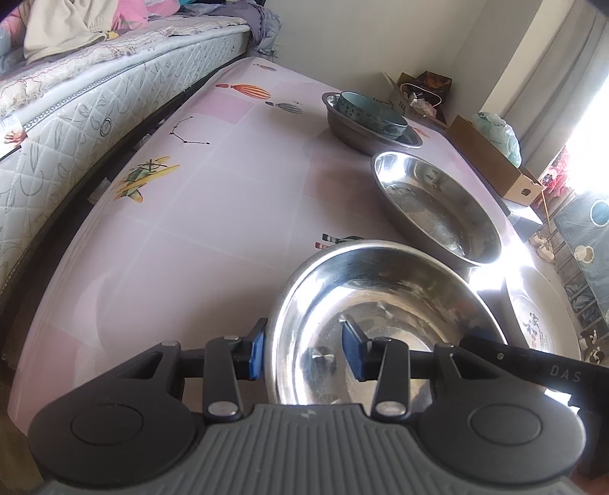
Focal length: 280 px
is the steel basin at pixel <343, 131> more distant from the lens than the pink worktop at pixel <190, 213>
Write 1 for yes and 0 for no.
1
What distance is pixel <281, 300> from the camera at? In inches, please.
5.6 inches
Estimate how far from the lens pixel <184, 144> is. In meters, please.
0.260 meters
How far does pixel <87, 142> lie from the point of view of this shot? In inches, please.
16.1 inches
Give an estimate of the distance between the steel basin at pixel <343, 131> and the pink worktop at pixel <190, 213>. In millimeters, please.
253 millimeters
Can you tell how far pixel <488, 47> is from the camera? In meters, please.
1.039 meters
